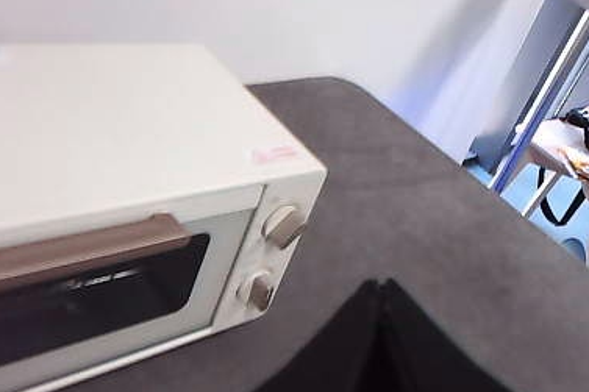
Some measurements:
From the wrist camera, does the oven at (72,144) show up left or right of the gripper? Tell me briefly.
I'd say left.

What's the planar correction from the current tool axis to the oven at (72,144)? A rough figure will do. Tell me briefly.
Go 21 centimeters to the left and 9 centimeters down.

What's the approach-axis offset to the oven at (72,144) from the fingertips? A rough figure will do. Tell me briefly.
35 centimeters ahead.

